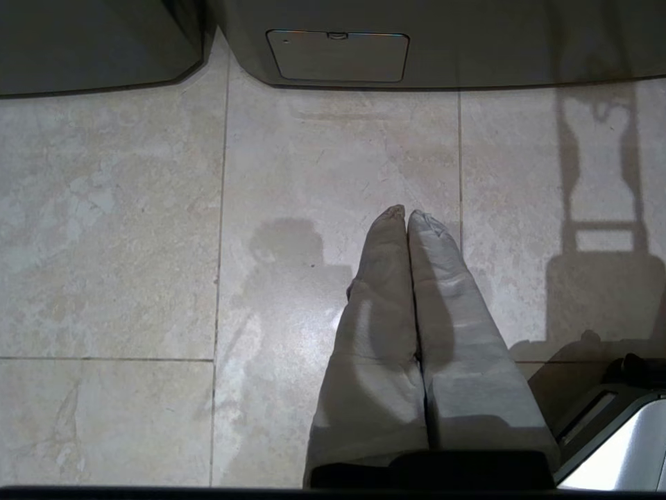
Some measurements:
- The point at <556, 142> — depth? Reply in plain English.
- 631 millimetres or so.
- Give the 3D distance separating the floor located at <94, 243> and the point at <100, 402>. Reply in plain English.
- It's about 218 millimetres.
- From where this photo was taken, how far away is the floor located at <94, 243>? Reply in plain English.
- Somewhere near 660 millimetres.
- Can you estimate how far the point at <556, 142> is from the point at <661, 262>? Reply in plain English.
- Just about 221 millimetres.
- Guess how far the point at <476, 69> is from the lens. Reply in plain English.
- 582 millimetres or so.
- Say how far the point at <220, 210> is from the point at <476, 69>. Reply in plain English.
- ~393 millimetres
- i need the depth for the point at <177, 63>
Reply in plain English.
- Approximately 627 millimetres.
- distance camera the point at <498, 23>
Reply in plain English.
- Roughly 485 millimetres from the viewpoint.
